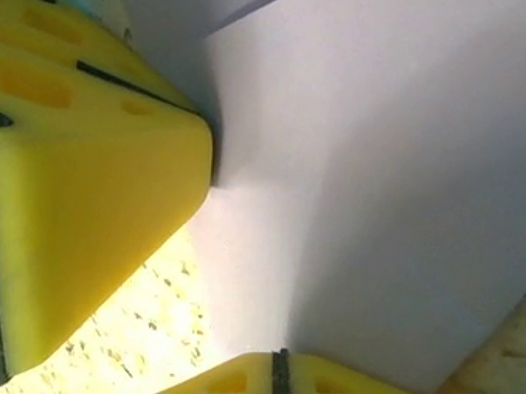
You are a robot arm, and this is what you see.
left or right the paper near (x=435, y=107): Right.
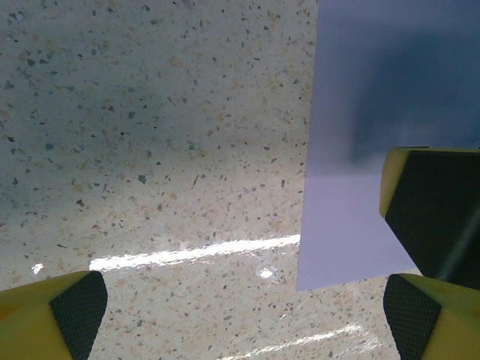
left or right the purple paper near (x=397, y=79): Right.
